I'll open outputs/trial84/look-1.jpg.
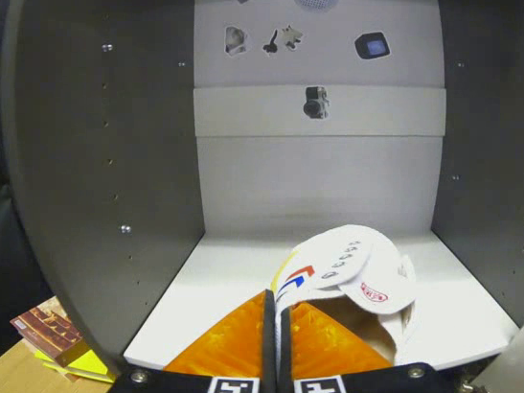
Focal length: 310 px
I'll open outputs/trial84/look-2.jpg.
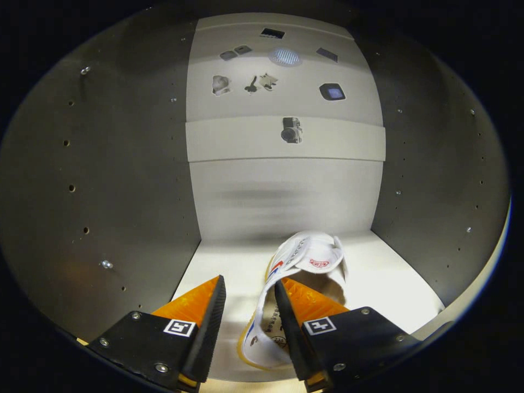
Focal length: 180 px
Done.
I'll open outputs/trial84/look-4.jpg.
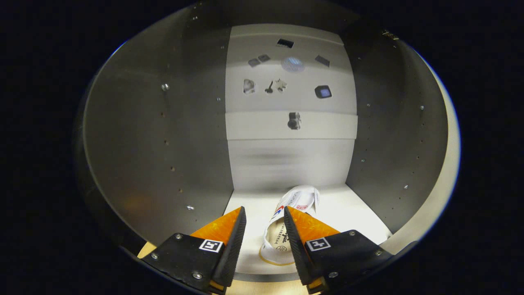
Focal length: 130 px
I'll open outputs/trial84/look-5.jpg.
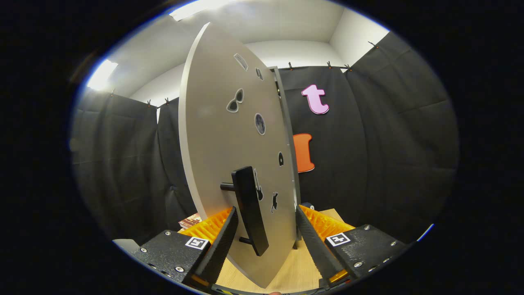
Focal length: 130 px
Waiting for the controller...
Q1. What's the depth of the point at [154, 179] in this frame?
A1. 82.2 cm.

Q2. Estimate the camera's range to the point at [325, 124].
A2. 74.8 cm.

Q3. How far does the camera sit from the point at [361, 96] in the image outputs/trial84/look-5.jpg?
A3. 65.2 cm.

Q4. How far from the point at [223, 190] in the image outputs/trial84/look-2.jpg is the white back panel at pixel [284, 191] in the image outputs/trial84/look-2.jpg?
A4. 8.9 cm.

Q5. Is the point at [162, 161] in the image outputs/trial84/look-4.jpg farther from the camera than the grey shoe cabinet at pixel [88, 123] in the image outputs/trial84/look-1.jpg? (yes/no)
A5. No.

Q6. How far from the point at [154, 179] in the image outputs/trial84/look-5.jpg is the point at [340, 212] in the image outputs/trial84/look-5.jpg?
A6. 147.9 cm.

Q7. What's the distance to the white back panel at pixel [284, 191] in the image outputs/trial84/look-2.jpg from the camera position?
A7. 25.9 cm.

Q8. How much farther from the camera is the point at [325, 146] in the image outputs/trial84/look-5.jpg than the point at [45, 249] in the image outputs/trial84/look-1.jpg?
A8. 60.9 cm.

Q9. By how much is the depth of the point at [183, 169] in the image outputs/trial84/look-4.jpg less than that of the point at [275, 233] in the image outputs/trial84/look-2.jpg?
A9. 14.7 cm.

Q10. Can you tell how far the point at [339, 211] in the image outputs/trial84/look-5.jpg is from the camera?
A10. 74.2 cm.

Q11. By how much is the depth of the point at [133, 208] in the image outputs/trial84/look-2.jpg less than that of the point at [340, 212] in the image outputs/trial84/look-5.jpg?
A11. 62.1 cm.

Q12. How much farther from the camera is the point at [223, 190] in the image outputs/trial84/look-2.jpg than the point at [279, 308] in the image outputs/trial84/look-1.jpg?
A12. 12.0 cm.

